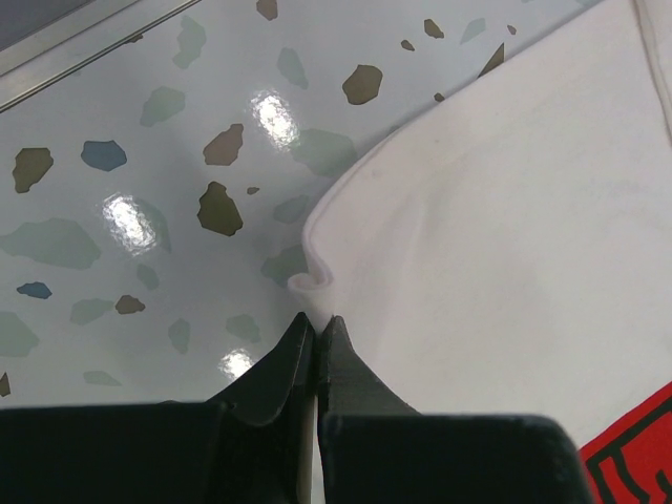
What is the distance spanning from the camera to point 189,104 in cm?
16.2

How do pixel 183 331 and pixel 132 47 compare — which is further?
pixel 183 331

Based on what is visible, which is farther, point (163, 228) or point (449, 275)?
point (449, 275)

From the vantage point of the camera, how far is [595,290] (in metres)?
0.225

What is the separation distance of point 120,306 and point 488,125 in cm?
18.3

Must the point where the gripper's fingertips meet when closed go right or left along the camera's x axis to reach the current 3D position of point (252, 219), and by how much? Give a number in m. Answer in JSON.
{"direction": "left", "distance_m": 0.031}

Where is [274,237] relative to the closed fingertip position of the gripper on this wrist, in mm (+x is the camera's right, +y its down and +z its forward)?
(-22, -32, 31)

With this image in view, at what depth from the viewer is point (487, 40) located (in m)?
0.184

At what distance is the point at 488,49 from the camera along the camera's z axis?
185 mm

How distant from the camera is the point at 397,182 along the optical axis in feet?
0.611

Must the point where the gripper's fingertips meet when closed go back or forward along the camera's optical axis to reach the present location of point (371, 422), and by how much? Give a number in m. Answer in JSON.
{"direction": "back", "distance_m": 0.115}

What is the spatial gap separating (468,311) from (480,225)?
44 mm

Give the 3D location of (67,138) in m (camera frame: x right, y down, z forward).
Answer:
(-0.105, -0.045, 0.154)

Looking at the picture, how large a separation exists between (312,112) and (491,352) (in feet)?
0.496

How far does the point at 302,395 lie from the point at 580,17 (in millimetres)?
216

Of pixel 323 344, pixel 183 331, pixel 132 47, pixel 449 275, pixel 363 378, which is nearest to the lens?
pixel 363 378

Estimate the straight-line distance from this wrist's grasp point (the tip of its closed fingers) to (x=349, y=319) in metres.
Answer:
0.046

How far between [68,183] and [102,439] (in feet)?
0.521

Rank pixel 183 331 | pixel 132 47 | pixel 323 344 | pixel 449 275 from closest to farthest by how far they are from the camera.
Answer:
pixel 323 344, pixel 132 47, pixel 183 331, pixel 449 275

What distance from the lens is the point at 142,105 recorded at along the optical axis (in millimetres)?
158

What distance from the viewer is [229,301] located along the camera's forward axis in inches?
7.09

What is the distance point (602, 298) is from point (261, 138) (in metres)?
0.201

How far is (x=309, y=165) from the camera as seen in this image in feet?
0.579

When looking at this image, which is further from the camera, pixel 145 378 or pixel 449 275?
pixel 449 275

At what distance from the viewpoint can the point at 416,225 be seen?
192 mm

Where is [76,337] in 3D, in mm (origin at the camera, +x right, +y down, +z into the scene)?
(-111, 34, 168)

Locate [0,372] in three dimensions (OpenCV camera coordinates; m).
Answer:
(-0.139, 0.047, 0.164)
